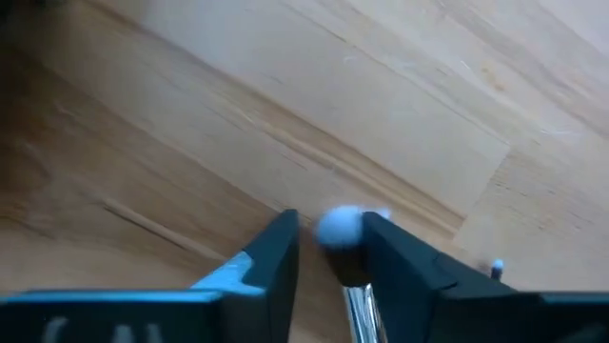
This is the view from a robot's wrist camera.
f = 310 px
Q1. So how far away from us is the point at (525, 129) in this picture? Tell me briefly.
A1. In this image, the depth of the point at (525, 129) is roughly 10.4 centimetres.

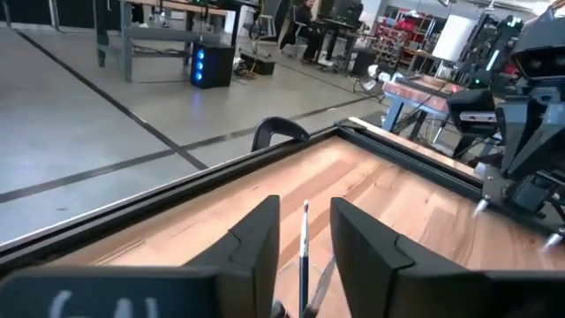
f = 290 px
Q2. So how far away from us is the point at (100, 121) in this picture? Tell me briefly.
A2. In this image, the depth of the point at (100, 121) is roughly 221.7 centimetres.

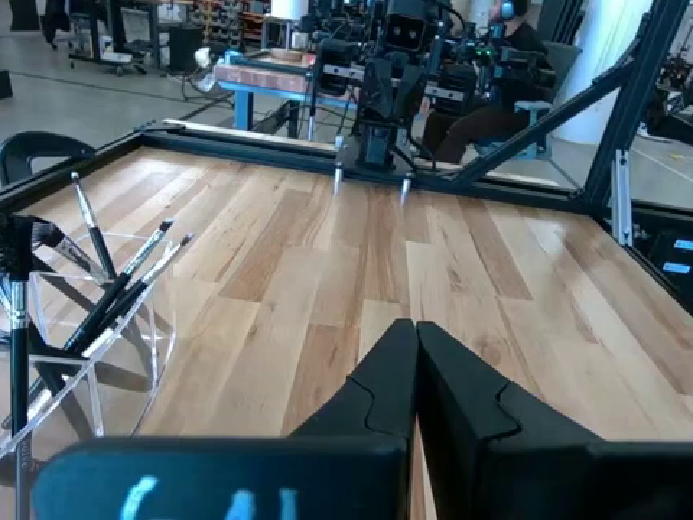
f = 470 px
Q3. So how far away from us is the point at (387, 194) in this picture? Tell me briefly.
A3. In this image, the depth of the point at (387, 194) is roughly 69.4 centimetres.

